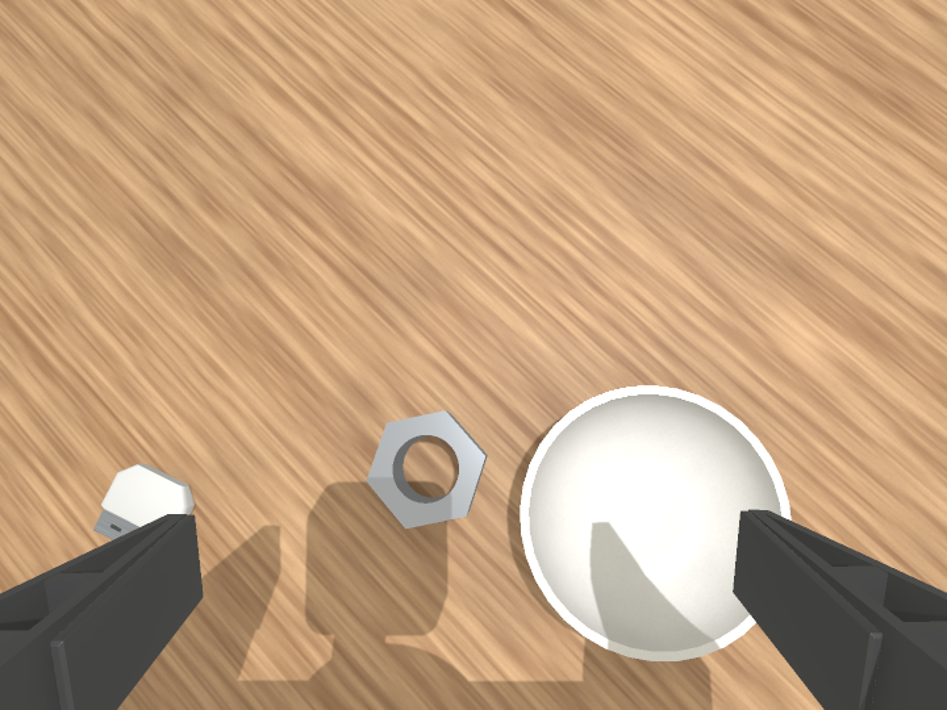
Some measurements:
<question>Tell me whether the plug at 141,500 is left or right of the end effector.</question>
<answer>left</answer>
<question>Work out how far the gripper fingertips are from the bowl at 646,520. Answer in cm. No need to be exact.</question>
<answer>12</answer>
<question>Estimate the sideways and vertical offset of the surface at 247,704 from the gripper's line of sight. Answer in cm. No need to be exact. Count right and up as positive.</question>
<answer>(-8, -11)</answer>
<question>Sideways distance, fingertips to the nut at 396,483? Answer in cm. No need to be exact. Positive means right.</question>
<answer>-3</answer>
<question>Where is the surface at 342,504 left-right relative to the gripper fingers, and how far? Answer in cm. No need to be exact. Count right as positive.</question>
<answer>-5</answer>
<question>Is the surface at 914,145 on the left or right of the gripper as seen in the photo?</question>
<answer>right</answer>
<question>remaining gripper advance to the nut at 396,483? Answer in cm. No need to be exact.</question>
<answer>9</answer>
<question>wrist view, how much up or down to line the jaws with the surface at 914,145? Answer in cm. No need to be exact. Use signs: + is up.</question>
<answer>+10</answer>
